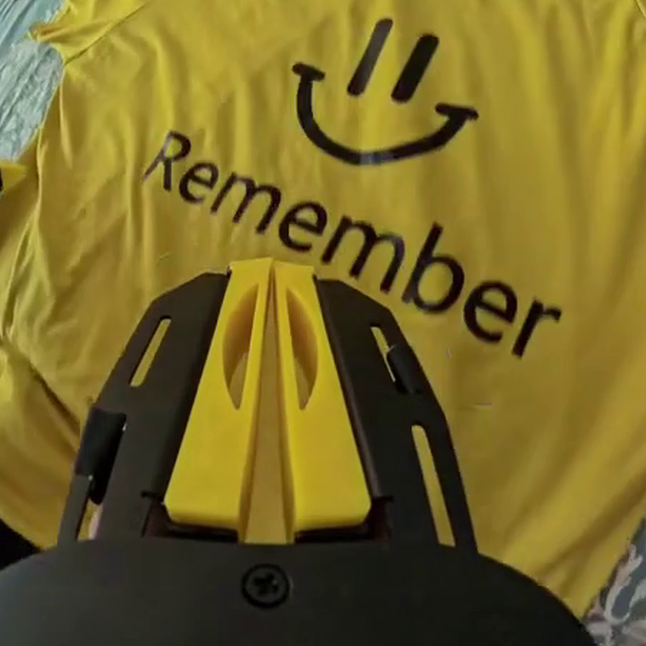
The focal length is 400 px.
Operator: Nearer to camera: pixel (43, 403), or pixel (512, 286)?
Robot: Pixel (512, 286)
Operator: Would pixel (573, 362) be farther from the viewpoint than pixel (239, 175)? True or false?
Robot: False
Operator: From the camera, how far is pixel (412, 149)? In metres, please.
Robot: 0.295 m
